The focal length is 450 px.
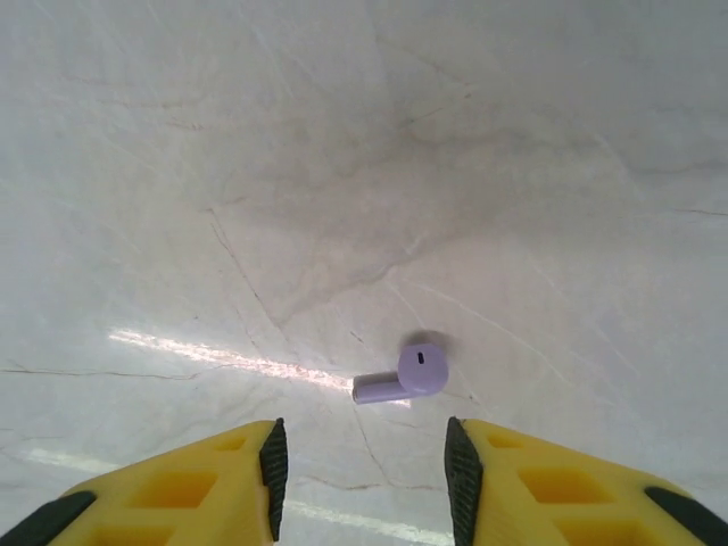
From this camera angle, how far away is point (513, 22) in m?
0.11

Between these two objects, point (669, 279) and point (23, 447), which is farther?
point (23, 447)

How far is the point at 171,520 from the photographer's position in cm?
5.7

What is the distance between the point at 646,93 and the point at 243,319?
132mm

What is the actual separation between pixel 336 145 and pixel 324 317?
0.175ft

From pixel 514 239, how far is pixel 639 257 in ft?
0.12

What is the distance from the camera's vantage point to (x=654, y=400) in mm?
147

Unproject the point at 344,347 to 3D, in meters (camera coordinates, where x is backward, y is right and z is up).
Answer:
(-0.146, -0.005, -0.024)

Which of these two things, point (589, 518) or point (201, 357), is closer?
point (589, 518)

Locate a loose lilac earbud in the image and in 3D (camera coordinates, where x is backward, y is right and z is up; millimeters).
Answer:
[404,377], at (-141, 14, -32)

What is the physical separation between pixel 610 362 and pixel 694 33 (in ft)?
0.31

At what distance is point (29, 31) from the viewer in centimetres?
12.0

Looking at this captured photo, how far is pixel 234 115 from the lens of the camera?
0.12 metres

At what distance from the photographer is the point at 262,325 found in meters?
0.14

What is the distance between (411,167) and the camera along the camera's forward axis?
0.416 feet

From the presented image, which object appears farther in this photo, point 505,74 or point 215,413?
point 215,413

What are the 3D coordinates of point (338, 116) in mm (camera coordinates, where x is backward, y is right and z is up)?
(-124, -6, 44)

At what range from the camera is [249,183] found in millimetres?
130
